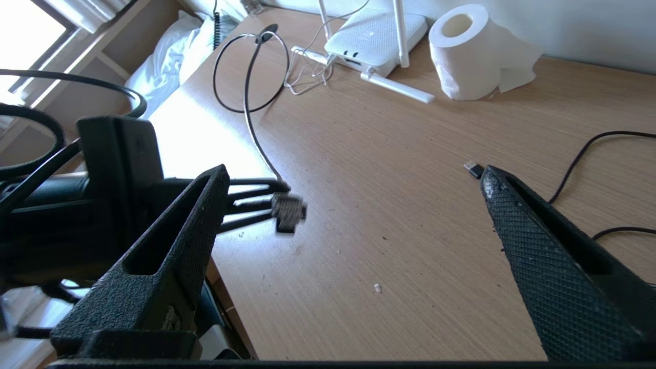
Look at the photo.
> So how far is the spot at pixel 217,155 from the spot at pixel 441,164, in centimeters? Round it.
52 cm
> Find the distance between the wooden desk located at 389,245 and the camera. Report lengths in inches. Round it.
16 in
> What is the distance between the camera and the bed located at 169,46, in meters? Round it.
1.96 m
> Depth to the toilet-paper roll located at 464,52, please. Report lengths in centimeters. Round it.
40 cm
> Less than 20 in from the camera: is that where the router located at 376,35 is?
no
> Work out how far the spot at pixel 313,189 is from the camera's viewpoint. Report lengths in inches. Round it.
21 in
